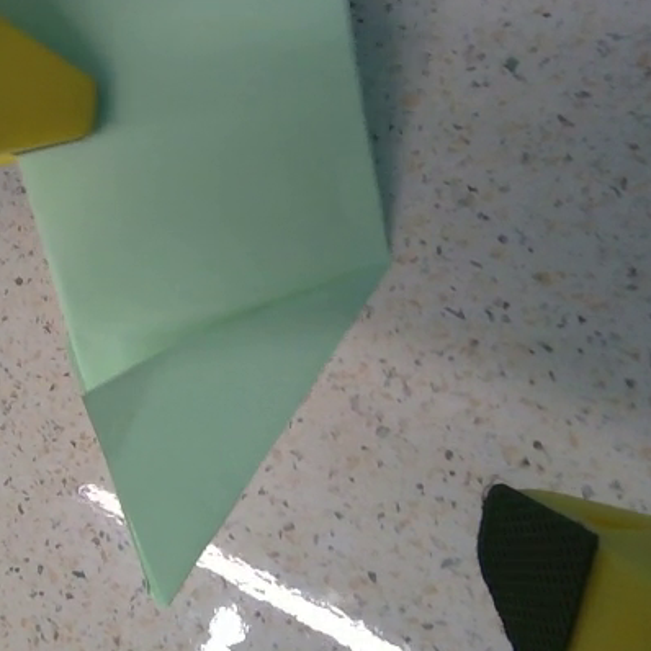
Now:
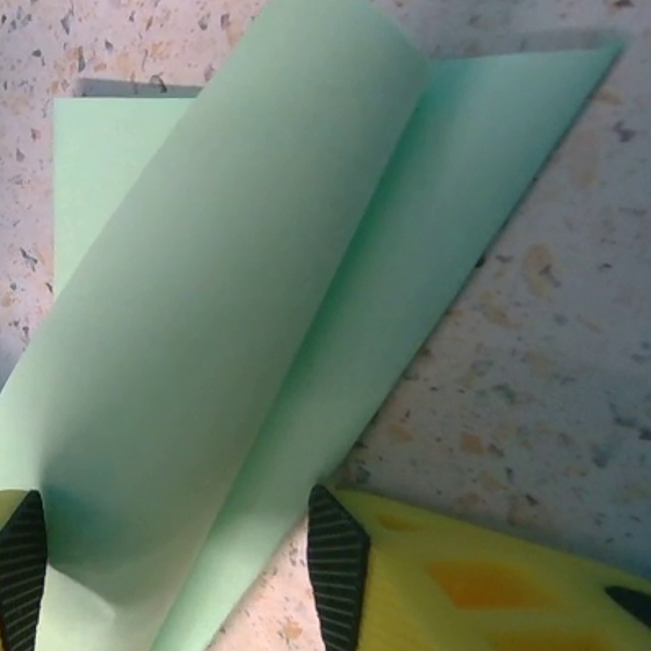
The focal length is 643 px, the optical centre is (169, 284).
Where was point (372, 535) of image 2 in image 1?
on the gripper
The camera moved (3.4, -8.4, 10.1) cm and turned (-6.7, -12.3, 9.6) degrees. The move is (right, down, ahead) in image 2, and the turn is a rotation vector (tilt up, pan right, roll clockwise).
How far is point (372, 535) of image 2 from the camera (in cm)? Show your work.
Same point in image 1: it moves with the camera, so can't triangulate
Estimated depth ≈ 7.3 cm
